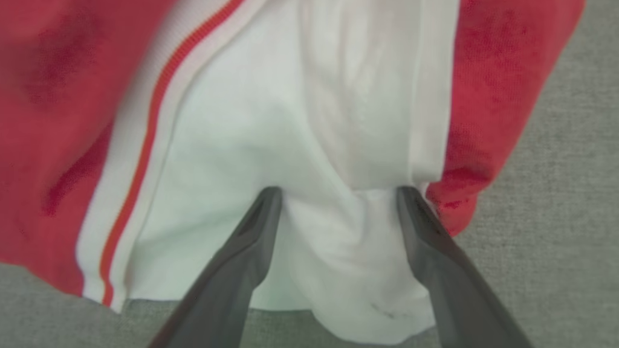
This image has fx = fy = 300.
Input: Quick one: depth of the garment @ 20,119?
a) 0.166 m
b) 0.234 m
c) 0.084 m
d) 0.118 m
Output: c
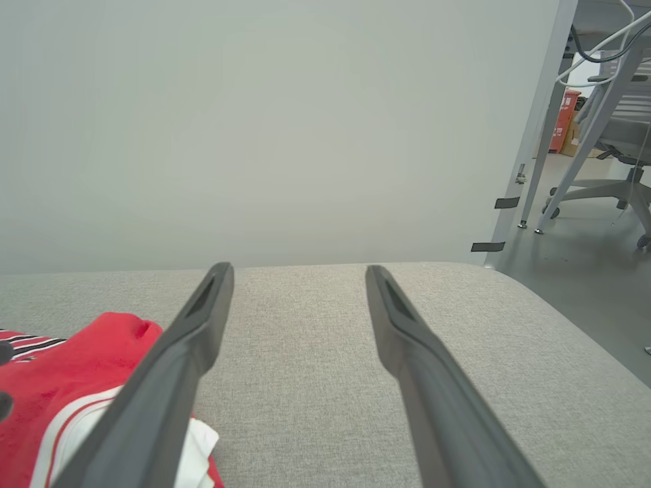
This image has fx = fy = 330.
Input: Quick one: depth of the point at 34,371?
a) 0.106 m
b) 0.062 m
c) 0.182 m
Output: c
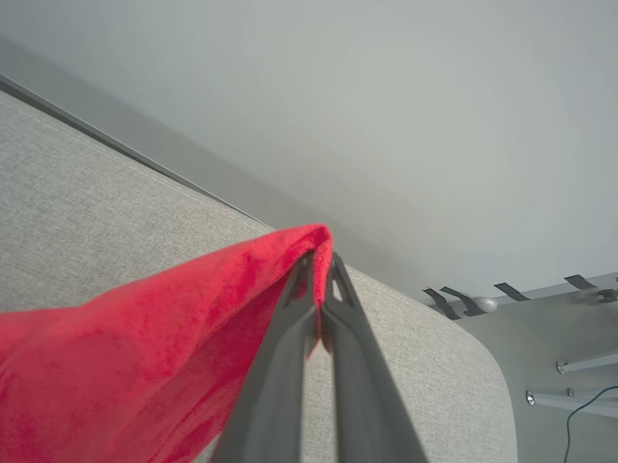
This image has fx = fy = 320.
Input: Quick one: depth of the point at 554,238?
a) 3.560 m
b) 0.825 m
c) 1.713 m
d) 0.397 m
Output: d
